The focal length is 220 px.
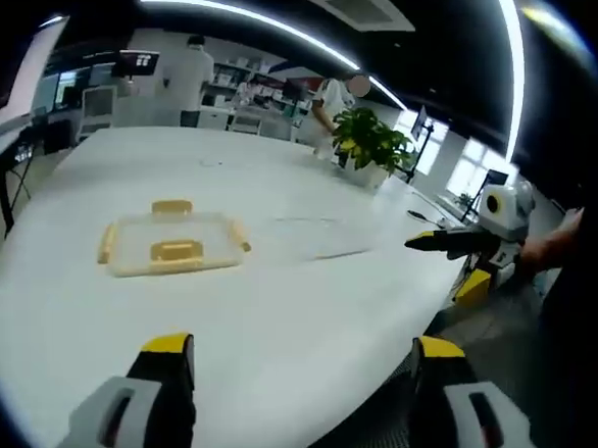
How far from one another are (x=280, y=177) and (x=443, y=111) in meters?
5.968

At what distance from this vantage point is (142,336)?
13.2 centimetres

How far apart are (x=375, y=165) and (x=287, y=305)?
2.407 feet

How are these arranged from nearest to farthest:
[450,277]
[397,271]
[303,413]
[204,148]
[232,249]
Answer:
[303,413]
[232,249]
[397,271]
[450,277]
[204,148]

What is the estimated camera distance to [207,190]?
0.397 meters

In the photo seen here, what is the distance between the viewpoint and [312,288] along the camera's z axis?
265mm

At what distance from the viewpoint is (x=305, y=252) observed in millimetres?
327

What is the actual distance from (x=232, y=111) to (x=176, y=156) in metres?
2.659

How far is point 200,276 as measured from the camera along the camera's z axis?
21.9 centimetres

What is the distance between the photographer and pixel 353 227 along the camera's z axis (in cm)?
47.2

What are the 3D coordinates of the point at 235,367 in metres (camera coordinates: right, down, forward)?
(-0.055, 0.120, 0.146)

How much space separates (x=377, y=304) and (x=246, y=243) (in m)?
0.201

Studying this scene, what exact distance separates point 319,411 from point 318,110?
1.727 m

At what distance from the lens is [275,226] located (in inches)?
14.31

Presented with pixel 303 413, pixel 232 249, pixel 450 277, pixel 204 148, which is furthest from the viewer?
pixel 204 148

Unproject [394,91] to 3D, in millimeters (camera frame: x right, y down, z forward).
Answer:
(2544, -3675, 4645)

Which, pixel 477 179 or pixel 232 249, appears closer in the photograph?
pixel 232 249

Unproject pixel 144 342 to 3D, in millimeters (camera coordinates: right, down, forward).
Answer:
(-135, 98, 128)

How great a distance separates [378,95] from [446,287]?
6.667m

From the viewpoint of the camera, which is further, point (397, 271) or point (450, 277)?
point (450, 277)

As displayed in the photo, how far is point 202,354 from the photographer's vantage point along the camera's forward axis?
0.476 feet

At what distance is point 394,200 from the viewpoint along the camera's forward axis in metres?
0.898

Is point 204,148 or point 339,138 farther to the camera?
point 339,138
